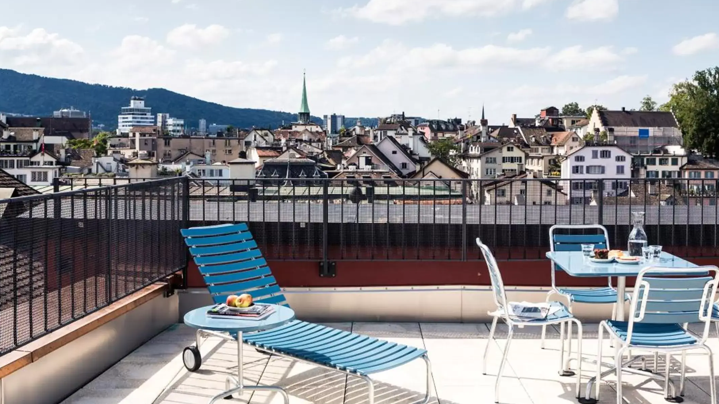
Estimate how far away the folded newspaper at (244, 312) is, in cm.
433.6
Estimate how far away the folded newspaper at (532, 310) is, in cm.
479.7
